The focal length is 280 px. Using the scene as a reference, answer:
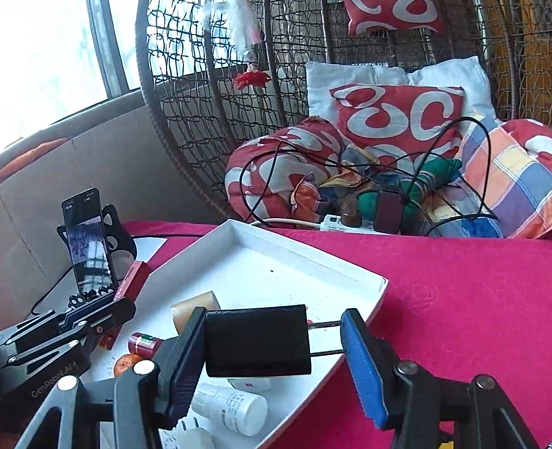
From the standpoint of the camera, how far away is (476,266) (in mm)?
283

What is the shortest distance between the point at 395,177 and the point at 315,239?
364 mm

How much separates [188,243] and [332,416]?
0.356 m

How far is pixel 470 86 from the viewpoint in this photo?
575 mm

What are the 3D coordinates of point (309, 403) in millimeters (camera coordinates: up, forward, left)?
(-156, 208, -30)

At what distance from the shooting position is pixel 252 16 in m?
0.454

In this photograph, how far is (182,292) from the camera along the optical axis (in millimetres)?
359

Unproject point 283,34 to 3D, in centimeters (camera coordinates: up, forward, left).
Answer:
(59.4, 72.8, -2.5)

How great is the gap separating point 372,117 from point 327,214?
367 millimetres

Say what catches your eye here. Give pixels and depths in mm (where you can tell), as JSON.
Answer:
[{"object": "white plug", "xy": [197, 446], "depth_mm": 164}, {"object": "small red can", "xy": [145, 341], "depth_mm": 262}, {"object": "white bottle", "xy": [234, 405], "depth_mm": 183}, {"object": "tape roll", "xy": [193, 303]}]

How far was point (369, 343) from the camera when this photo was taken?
0.292ft

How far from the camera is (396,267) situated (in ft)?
1.060

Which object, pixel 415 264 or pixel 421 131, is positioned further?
pixel 421 131

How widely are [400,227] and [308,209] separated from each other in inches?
6.10

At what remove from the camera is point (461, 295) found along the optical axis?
258 mm

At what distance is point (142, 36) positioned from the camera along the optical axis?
413 mm

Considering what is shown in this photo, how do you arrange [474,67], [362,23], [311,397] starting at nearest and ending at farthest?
[311,397] → [474,67] → [362,23]

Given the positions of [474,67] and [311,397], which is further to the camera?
[474,67]
